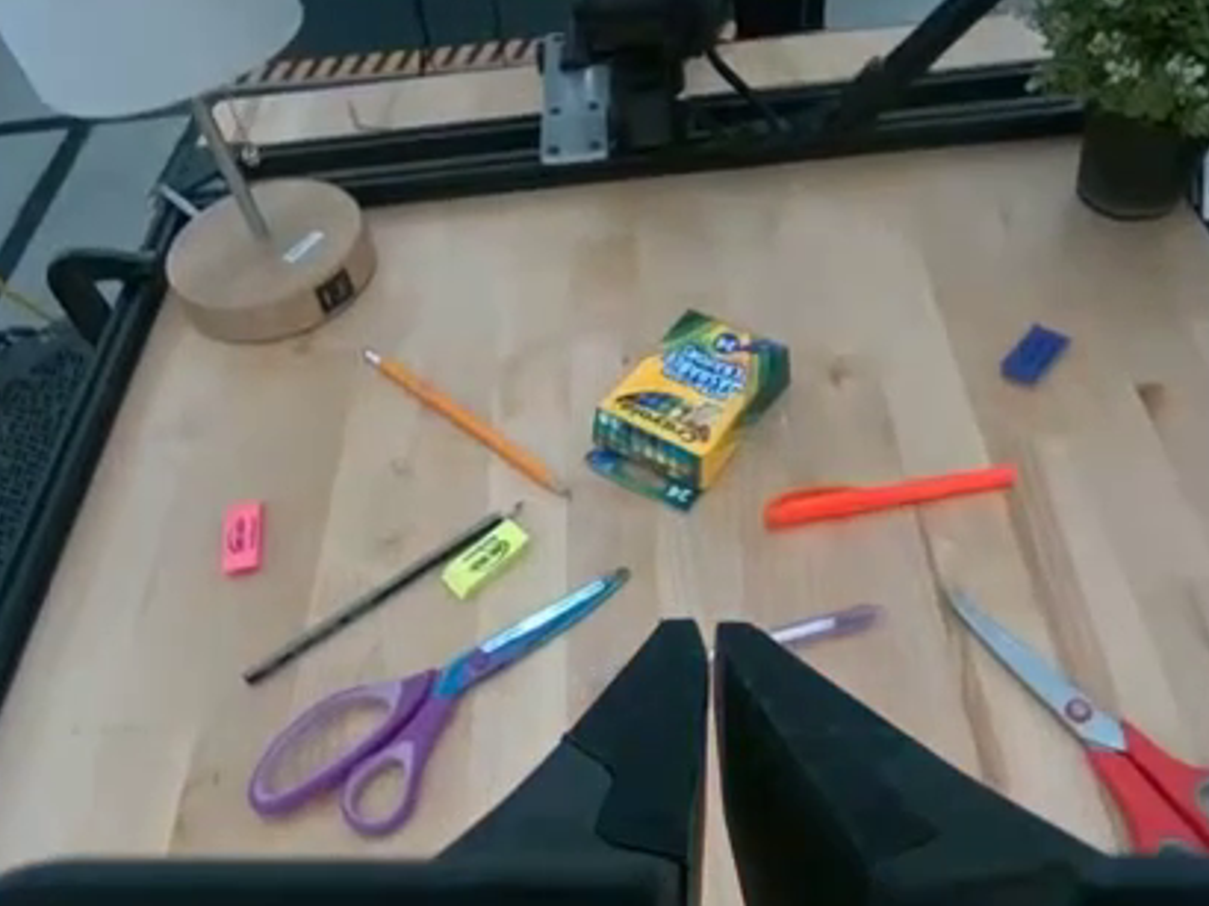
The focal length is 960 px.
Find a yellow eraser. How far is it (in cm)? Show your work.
Location: (493, 550)
Opposite edges: (451, 590), (516, 526)
Span in pixels = √((516 − 451)² + (590 − 526)²) = 91 px
True span ≈ 4.9 cm
Depth = focal length × true span / span in pixels = 960 × 4.9 / 91 = 51.7 cm
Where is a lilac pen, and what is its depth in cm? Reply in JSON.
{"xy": [824, 627], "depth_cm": 46.9}
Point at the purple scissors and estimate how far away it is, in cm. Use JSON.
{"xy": [417, 697], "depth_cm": 46.4}
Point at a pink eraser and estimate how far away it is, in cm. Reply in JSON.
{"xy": [246, 517], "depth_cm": 54.9}
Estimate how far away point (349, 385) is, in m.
0.613
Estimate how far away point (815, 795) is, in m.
0.069
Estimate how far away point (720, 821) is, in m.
0.422
